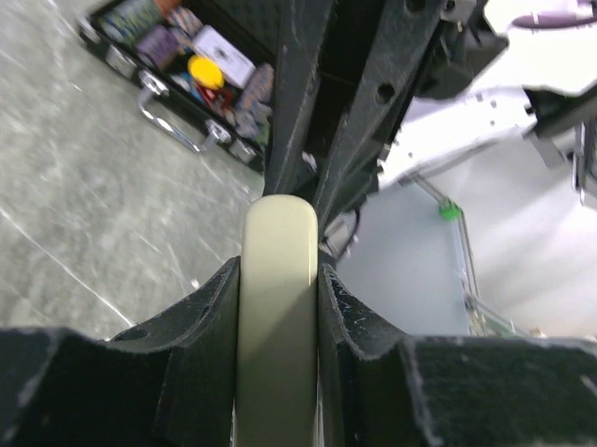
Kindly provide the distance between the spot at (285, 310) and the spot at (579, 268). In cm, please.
About 142.1 cm.
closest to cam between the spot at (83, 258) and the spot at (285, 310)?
The spot at (285, 310).
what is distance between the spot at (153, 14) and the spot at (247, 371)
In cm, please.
About 53.2 cm.
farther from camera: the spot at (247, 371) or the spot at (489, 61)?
The spot at (489, 61).
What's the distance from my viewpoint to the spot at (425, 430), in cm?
About 3.2 cm.
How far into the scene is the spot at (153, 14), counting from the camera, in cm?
About 49.3 cm.
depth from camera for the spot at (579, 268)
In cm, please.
About 119.5 cm.
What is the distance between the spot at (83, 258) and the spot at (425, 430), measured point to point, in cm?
About 38.0 cm.
